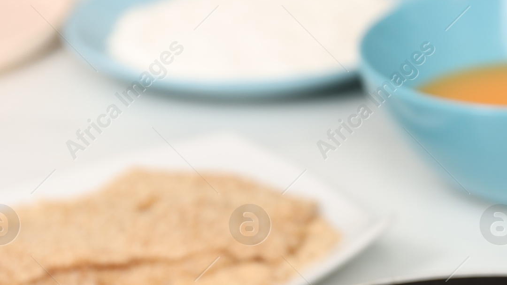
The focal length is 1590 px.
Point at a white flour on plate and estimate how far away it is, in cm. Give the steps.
Pixel: (252, 28)
Edge pixels: (108, 42), (390, 8)
Apparent size = √((390 − 108)² + (42 − 8)²) = 284 px
Actual size ≈ 14.1 cm
Depth = focal length × actual size / apparent size = 1590 × 14.1 / 284 = 78.9 cm
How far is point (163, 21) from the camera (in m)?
0.80
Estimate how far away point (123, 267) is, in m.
0.64
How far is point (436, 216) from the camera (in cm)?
69.0
